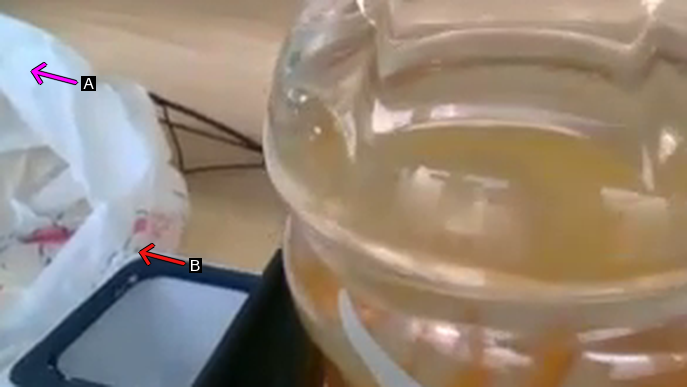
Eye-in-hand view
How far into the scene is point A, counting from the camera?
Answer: That's 54.1 centimeters.
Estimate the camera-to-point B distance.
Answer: The camera is 46.9 centimeters from point B.
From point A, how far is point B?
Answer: About 15.6 centimeters, straight-line.
